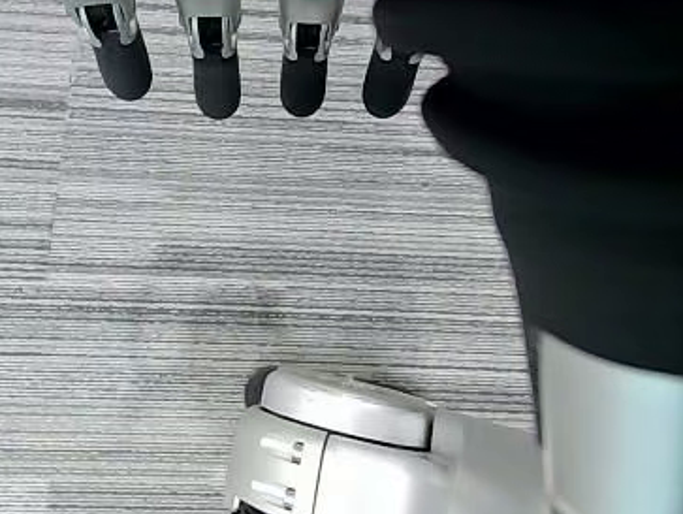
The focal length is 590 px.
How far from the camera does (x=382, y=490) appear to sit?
0.24 m

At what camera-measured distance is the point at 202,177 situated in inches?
23.91

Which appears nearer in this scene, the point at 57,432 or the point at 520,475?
the point at 520,475

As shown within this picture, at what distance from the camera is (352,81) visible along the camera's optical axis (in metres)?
0.67

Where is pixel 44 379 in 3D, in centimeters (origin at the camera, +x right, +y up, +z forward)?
(-28.3, -11.8, 53.3)

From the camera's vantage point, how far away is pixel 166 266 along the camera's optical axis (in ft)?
1.90

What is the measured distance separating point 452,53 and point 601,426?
5.1 centimetres

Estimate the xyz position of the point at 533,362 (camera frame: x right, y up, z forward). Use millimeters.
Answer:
(26, -14, 88)

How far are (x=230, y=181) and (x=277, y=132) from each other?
0.255ft

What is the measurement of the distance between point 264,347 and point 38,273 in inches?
9.39

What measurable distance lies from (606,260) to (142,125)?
60.9 cm

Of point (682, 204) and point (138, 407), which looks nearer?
point (682, 204)

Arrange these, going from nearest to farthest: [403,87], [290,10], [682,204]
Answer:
1. [682,204]
2. [290,10]
3. [403,87]

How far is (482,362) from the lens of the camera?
0.62 metres

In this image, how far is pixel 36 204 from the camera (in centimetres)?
56.8

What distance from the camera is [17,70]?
597 mm

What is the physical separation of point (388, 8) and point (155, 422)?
53.9 centimetres

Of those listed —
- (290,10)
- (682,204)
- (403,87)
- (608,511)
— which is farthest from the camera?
(403,87)

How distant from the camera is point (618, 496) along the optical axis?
8.7cm

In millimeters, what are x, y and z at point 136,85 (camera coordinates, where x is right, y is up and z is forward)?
(-62, 52, 169)

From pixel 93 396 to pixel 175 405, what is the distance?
7.9cm

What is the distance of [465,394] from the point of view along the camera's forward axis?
60.6 centimetres
